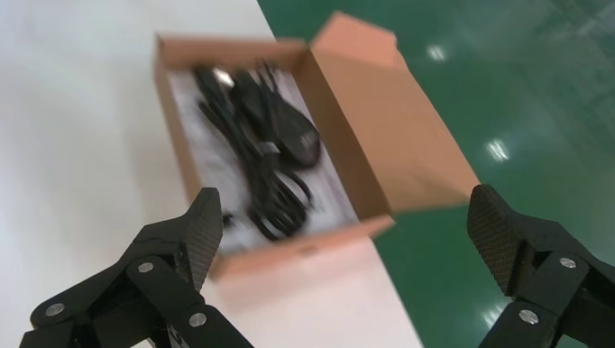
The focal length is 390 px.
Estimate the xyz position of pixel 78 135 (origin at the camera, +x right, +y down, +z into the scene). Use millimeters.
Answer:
(-199, -33, 349)

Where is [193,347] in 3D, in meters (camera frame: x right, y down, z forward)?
(-0.022, 0.033, 0.076)

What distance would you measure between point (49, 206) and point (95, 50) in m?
0.178

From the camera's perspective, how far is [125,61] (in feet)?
1.357

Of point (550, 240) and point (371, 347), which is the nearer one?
point (550, 240)

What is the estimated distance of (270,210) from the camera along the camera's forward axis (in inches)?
15.11

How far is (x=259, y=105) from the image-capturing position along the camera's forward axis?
1.386ft

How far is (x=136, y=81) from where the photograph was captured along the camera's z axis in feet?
1.333

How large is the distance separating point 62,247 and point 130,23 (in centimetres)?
26.6

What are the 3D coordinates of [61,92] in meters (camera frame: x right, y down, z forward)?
(-0.222, -0.074, 0.364)

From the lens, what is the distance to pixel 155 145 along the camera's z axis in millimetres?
378

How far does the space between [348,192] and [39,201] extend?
285mm

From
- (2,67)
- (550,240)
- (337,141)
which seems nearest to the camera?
(550,240)

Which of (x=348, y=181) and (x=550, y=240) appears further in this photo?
(x=348, y=181)

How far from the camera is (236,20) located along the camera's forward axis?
534mm

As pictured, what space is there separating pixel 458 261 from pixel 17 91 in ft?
1.611

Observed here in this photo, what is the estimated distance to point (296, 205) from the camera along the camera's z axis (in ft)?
1.320

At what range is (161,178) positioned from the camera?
36.3 cm

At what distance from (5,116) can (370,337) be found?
0.369 meters

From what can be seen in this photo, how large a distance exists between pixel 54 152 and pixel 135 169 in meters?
0.063

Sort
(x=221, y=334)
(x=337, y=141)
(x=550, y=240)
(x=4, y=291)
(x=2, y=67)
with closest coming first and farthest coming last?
(x=221, y=334) < (x=550, y=240) < (x=4, y=291) < (x=2, y=67) < (x=337, y=141)

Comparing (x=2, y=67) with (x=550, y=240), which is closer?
(x=550, y=240)

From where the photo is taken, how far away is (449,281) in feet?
1.491
